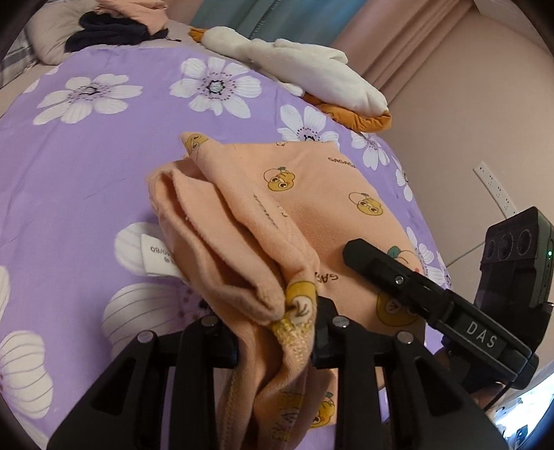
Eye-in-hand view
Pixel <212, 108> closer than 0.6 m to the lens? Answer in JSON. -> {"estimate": true}
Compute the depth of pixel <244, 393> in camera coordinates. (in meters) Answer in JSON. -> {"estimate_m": 0.068}
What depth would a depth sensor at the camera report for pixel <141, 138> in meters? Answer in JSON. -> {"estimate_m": 0.264}
